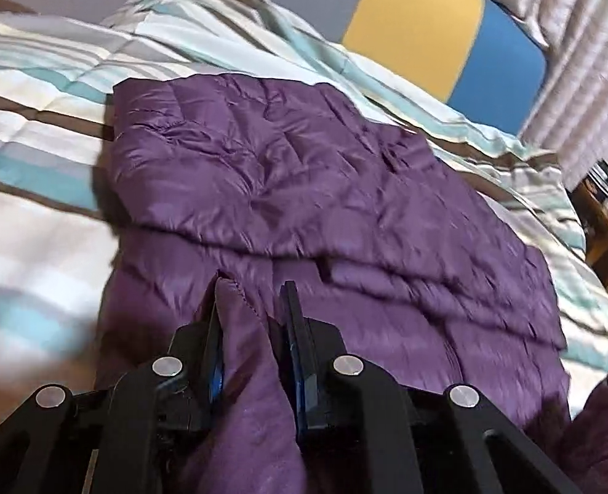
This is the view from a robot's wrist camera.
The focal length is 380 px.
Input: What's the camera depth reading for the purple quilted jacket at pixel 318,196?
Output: 28.6 centimeters.
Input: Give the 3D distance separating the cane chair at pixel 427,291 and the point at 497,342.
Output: I don't see a cane chair.
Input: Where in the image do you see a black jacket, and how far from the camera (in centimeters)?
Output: I can't find the black jacket in this picture.
